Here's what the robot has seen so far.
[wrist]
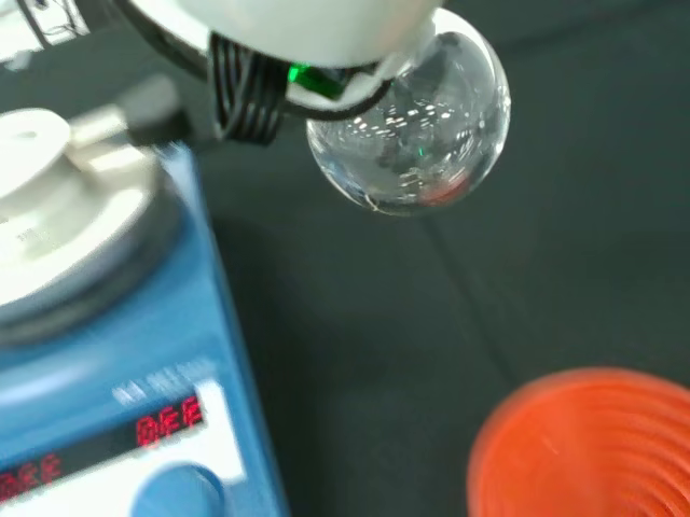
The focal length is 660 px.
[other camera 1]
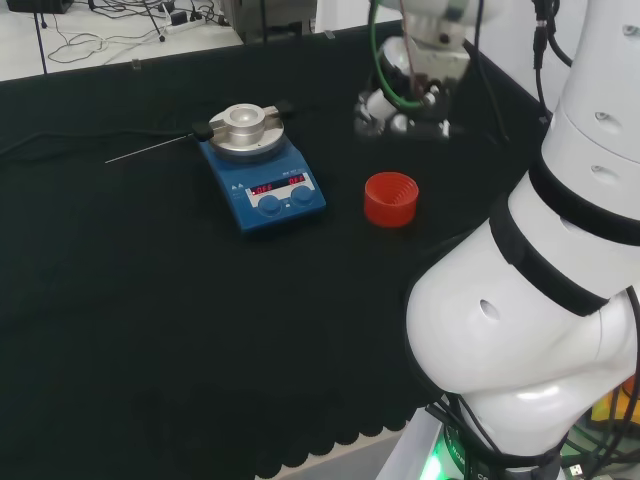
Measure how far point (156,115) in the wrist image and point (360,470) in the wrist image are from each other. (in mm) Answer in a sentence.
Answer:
Point (156,115) in the wrist image and point (360,470) in the wrist image sit about 189 mm from each other.
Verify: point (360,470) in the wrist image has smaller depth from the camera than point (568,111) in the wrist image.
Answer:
yes
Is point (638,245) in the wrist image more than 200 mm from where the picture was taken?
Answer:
yes
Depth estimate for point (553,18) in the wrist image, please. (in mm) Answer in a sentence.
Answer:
The distance from the camera to point (553,18) in the wrist image is 565 mm.
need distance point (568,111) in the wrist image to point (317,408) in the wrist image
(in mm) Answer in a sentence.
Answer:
The distance of point (568,111) in the wrist image from point (317,408) in the wrist image is about 282 mm.
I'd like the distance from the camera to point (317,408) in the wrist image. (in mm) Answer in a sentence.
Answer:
By my estimate, point (317,408) in the wrist image is 316 mm from the camera.
